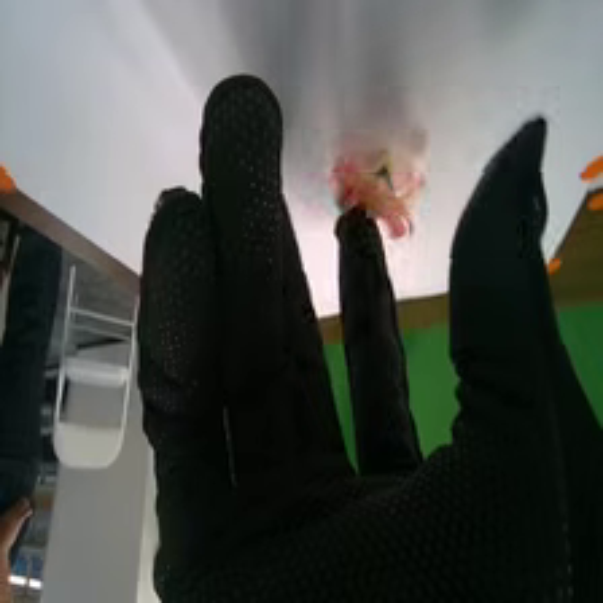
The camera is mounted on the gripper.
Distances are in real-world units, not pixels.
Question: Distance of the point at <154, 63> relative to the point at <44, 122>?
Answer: ~2.6 inches

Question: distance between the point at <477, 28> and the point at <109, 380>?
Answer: ~105.8 inches

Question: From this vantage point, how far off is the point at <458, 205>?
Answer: ~7.0 inches

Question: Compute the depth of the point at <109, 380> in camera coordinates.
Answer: ~89.6 inches

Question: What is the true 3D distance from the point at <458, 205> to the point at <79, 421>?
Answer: ~104.7 inches

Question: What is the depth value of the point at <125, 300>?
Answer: ~90.0 inches

